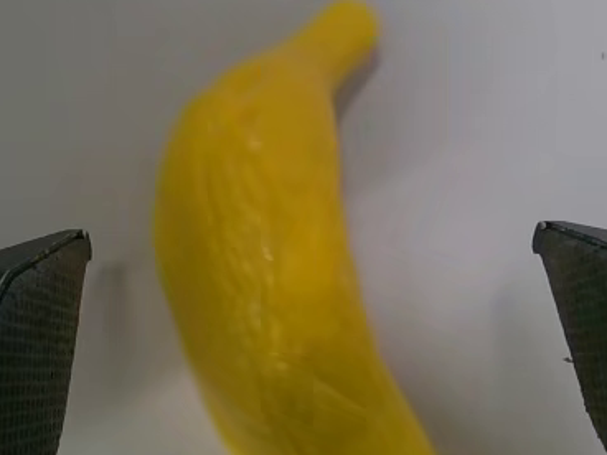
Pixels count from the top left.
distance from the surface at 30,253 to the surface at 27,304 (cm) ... 0.9
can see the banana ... True.
